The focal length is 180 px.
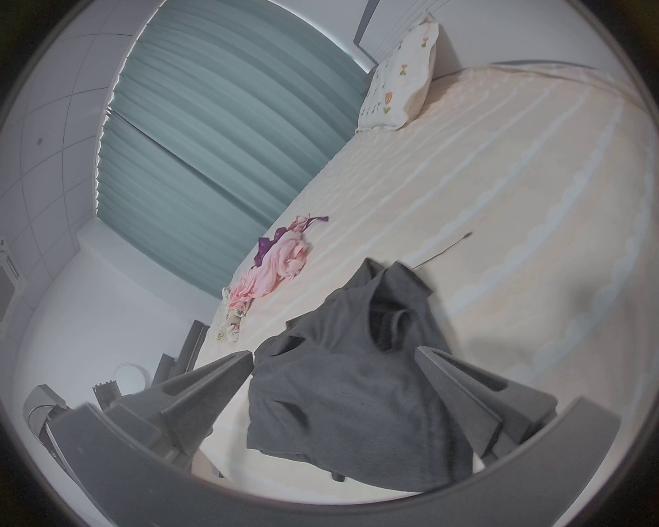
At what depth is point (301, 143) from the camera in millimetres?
1290

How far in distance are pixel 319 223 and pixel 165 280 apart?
2.838m

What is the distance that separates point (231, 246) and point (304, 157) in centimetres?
128.3

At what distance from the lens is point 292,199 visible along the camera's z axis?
1605 millimetres

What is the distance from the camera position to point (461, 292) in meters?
0.133

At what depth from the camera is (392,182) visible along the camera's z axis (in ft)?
1.053

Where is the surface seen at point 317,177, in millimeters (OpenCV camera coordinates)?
(-73, -533, 1038)

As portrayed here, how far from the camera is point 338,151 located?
4.425ft

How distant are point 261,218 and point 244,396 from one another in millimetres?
1672

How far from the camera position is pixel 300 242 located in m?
0.455

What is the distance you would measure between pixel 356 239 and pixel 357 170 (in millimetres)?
334

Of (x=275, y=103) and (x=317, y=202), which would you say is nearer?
(x=317, y=202)

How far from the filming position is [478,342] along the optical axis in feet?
0.336

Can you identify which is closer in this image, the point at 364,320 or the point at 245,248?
the point at 364,320

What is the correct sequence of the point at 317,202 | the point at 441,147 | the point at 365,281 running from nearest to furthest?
the point at 365,281
the point at 441,147
the point at 317,202

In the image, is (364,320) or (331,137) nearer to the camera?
(364,320)

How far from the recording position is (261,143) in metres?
1.256

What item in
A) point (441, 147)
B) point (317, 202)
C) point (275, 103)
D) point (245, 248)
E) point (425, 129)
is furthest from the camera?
point (245, 248)

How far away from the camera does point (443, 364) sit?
63 mm

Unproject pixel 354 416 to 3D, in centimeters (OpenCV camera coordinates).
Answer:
(2.2, 12.8, 12.1)

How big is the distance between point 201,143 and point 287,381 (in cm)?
190.0

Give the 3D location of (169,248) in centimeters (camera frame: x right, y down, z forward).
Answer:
(-213.4, -20.1, 188.5)

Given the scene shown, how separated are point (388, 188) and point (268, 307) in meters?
0.410
